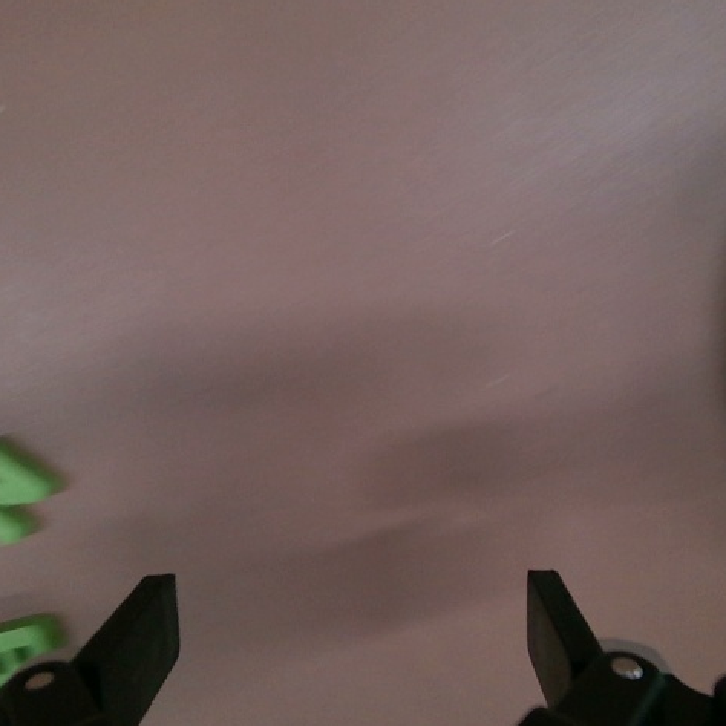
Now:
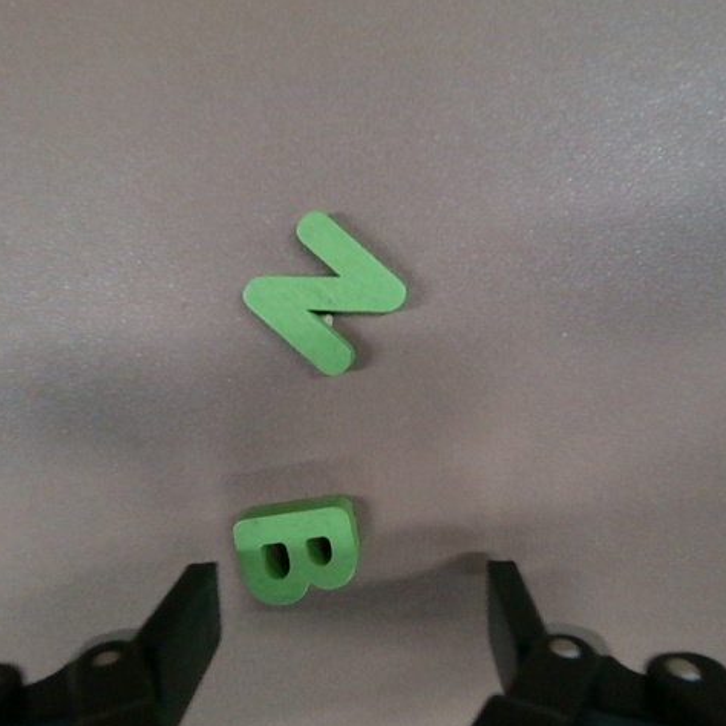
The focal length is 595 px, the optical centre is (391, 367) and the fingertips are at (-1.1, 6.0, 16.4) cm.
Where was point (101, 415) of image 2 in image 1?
out of view
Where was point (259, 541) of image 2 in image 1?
out of view
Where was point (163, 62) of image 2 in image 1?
out of view
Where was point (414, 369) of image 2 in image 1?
[69, 530]
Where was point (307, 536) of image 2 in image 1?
[13, 647]
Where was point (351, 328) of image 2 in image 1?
[22, 509]
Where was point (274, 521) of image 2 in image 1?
out of view
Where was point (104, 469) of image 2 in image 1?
out of view
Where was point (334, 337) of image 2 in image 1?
[0, 522]
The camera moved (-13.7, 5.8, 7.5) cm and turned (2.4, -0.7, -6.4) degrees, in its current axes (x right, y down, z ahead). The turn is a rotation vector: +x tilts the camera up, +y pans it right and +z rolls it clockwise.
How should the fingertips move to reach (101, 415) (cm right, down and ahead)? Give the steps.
In image 1: out of view, so can't triangulate
Estimated depth ≈ 16.1 cm
Right of the camera = (x - centre x) × depth / focal length = (101 - 391) × 16.1 / 595 = -7.8 cm
Down from the camera = (y - centre y) × depth / focal length = (415 - 367) × 16.1 / 595 = 1.3 cm
From the fingertips = (right, down, depth) - fingertips = (-7.8, 1.3, 16.1) - (-1.1, 6.0, 16.4) = (-6.7, -4.7, -0.3) cm
Between the fingers? no
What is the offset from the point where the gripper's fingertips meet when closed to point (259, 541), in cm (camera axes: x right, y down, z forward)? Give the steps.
In image 1: out of view, so can't triangulate
Estimated depth ≈ 15.3 cm
Right of the camera = (x - centre x) × depth / focal length = (259 - 391) × 15.3 / 595 = -3.4 cm
Down from the camera = (y - centre y) × depth / focal length = (541 - 367) × 15.3 / 595 = 4.5 cm
From the fingertips = (right, down, depth) - fingertips = (-3.4, 4.5, 15.3) - (-1.1, 6.0, 16.4) = (-2.3, -1.5, -1.1) cm
Between the fingers? maybe
